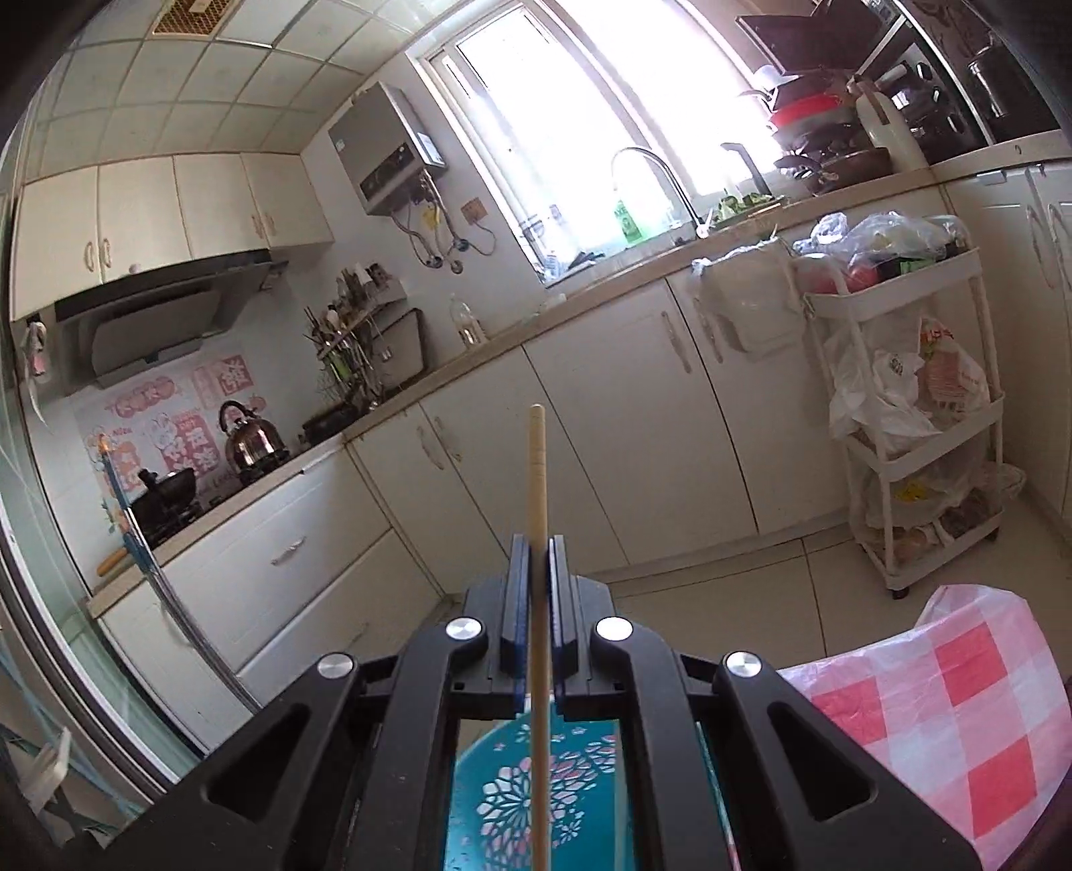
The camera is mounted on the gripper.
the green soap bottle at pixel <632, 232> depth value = 125cm
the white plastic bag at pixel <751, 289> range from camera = 61cm
